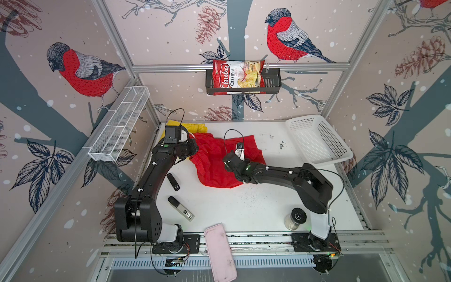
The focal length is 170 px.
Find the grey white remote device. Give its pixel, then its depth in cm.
(187, 214), 79.8 cm
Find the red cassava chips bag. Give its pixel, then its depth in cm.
(226, 73), 90.8 cm
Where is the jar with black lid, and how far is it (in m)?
(297, 216), 0.713 m
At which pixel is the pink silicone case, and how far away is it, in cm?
(221, 257), 69.0 cm
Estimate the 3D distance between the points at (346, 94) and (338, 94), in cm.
6.1
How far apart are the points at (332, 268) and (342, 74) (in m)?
0.979
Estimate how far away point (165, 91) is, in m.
1.104
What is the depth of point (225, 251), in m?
0.704
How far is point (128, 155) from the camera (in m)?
0.947
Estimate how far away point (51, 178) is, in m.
0.542
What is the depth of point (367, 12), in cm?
78.9
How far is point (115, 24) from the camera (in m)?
0.810
